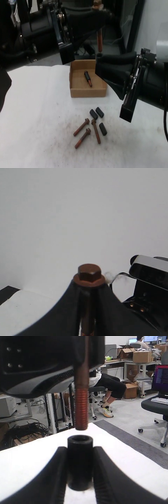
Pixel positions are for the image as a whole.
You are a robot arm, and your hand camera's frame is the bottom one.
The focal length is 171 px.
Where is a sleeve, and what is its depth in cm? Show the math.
Location: (80, 465)
Edge pixels: (79, 435), (79, 491)
Span in the image = 491 − 435 = 56 px
True span ≈ 3.5 cm
Distance from the camera = focal length × true span ÷ span in the image = 171 × 3.5 ÷ 56 = 10.7 cm
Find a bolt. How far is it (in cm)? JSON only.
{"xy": [81, 399], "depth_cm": 10.2}
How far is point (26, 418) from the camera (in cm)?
289.2
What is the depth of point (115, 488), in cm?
7.0
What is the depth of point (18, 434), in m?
1.977
